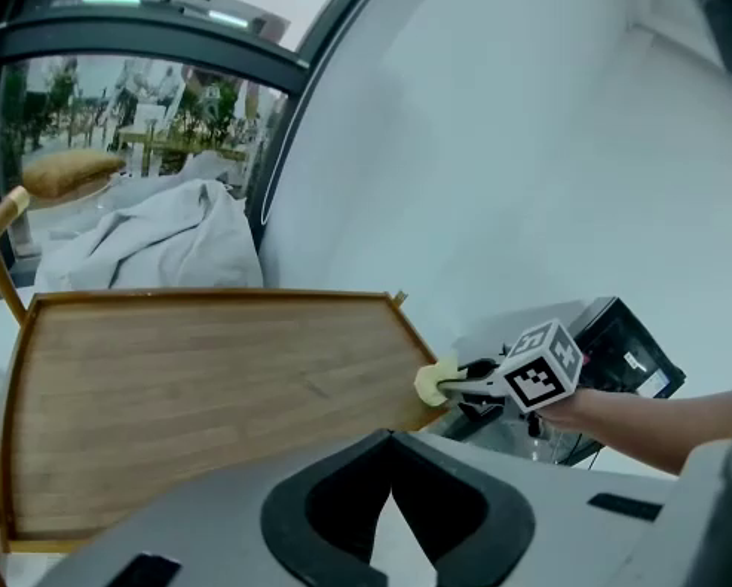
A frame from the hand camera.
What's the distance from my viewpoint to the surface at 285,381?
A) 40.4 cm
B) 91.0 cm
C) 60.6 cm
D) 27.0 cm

D) 27.0 cm

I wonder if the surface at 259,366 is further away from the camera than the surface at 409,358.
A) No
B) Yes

A) No

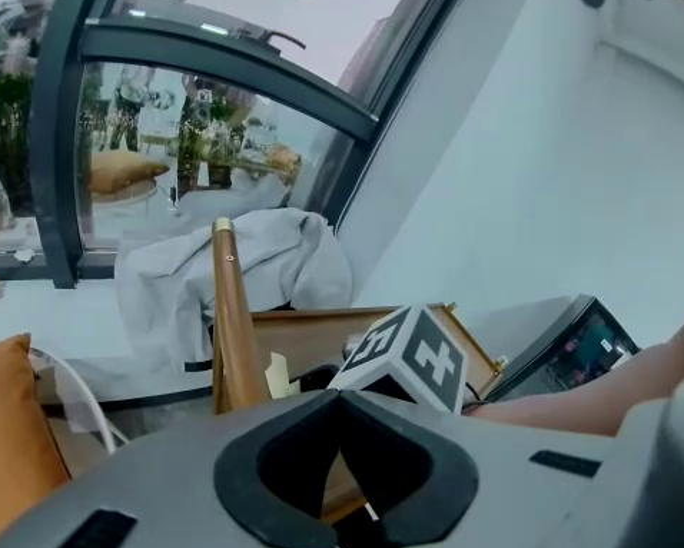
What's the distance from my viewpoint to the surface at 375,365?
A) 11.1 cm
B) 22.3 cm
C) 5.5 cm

A) 11.1 cm

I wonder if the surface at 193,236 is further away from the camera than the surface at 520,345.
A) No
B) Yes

A) No

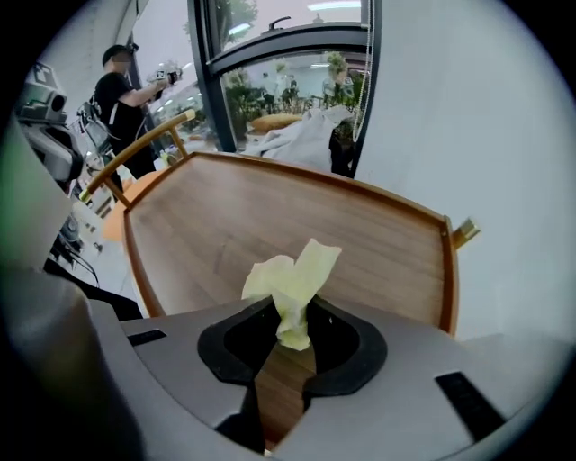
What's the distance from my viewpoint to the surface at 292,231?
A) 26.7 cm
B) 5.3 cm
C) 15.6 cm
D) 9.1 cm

C) 15.6 cm

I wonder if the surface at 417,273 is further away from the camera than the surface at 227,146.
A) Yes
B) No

B) No

